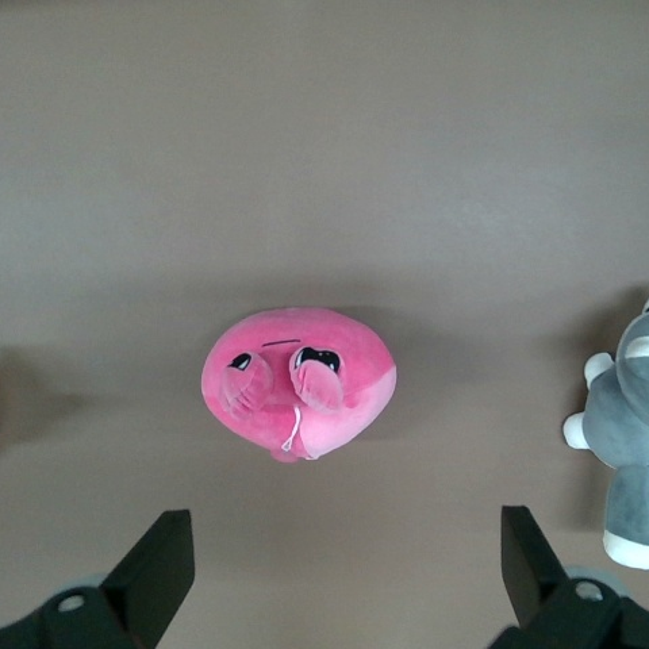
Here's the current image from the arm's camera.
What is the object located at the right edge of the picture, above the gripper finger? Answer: It is a grey and white plush toy that is partly out of view.
In the direction the gripper is pointing, how far off is the pink toy near <302, 380>, in inches? No need to be exact. Answer: 10 in.
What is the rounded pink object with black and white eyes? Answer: A plush toy
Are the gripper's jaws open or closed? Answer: Open
Quick one: lateral offset from the jaws to the pink toy near <302, 380>, in inches? No need to be exact. Answer: Left 2 in.
